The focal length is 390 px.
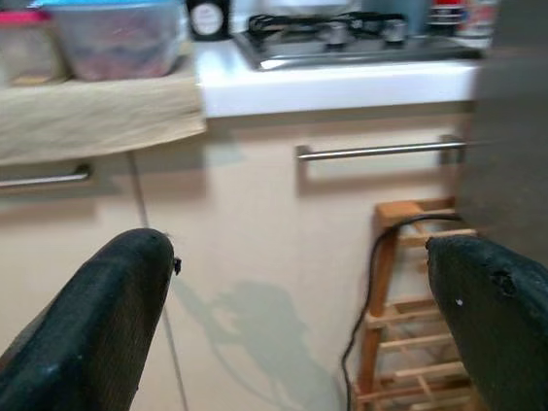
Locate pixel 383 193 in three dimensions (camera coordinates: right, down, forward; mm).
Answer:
(133, -14, 483)

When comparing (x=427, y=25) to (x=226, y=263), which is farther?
(x=427, y=25)

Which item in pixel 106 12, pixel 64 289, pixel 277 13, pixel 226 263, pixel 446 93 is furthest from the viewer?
pixel 277 13

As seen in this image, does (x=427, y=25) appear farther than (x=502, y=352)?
Yes

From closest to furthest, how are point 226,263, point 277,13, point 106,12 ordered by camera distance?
point 106,12
point 226,263
point 277,13

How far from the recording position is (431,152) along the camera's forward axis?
1.504 feet

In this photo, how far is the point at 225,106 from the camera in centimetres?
39.5

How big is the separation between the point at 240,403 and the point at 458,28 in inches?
29.23

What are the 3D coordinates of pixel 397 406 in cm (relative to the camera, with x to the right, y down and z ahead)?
(21.1, 34.2, 66.7)

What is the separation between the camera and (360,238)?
50.7cm

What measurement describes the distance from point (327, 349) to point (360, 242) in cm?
19.7

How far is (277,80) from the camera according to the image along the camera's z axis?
1.308 ft

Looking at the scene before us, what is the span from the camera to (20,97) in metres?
0.361

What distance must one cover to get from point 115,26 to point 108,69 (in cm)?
4.3

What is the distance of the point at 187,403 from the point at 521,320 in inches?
25.82

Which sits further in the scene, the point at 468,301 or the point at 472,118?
the point at 472,118

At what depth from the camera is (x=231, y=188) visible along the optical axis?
1.486 feet

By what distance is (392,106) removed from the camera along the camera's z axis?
0.433 metres

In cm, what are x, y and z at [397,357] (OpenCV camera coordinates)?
(19.4, 23.8, 61.7)

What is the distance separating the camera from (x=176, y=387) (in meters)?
0.601

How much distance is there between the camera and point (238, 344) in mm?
572

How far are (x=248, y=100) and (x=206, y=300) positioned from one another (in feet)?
0.896

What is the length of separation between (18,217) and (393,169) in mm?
428
